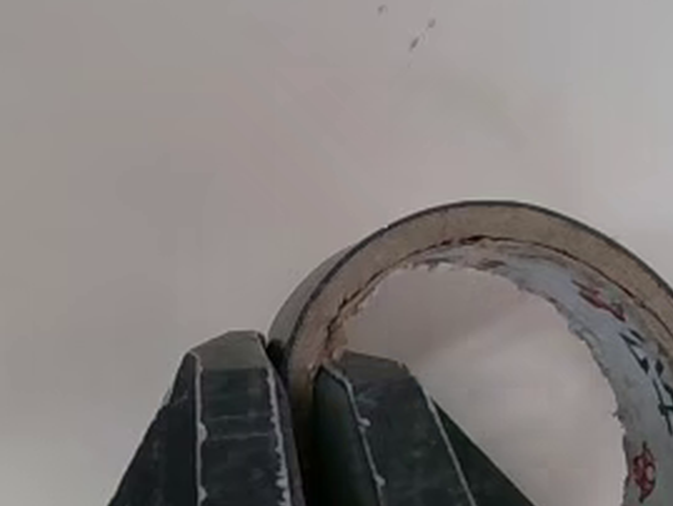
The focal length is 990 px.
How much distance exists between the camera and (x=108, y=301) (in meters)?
0.112

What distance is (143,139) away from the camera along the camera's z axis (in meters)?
0.119

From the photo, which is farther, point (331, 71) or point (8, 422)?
point (331, 71)

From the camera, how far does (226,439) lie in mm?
85

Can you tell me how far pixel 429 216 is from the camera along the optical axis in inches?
4.60

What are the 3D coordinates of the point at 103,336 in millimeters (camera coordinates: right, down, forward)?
(-26, 9, 110)

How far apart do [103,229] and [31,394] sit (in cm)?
2.1

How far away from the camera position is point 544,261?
0.117 metres

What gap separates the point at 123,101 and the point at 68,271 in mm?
22

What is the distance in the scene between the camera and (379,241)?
4.55 inches

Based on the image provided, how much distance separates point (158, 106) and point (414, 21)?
1.38 inches

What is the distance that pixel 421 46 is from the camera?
131 mm

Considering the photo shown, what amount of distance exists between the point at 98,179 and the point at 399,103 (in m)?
0.038

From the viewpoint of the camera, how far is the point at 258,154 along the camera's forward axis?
12.1 centimetres

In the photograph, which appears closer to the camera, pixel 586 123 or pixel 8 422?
pixel 8 422

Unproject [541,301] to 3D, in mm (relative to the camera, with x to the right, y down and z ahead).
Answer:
(23, 6, 119)

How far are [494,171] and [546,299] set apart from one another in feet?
0.061

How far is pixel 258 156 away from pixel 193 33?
0.059 feet

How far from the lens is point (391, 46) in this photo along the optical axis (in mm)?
130

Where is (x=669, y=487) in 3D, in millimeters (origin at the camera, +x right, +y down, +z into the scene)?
(37, 26, 113)
